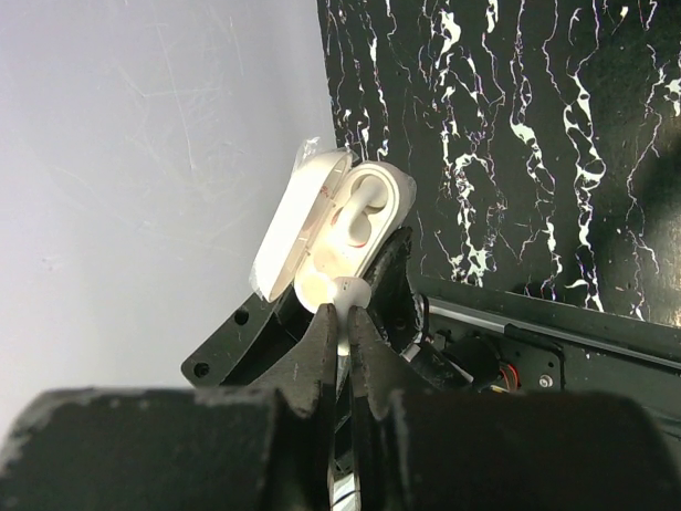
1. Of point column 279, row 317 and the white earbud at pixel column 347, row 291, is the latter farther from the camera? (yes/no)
No.
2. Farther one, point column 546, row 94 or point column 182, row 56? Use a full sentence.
Between point column 546, row 94 and point column 182, row 56, the greater distance from the camera belongs to point column 182, row 56.
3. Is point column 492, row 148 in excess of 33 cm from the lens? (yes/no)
Yes.
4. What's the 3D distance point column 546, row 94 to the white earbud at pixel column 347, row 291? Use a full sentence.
The real-world distance between point column 546, row 94 and the white earbud at pixel column 347, row 291 is approximately 34.8 cm.
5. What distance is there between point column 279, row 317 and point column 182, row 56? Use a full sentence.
The 3D distance between point column 279, row 317 and point column 182, row 56 comes to 51.0 cm.
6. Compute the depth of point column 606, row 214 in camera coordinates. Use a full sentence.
Measured from the camera, point column 606, row 214 is 38.1 cm away.
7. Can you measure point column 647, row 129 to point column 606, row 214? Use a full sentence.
The 3D distance between point column 647, row 129 and point column 606, row 214 comes to 7.6 cm.
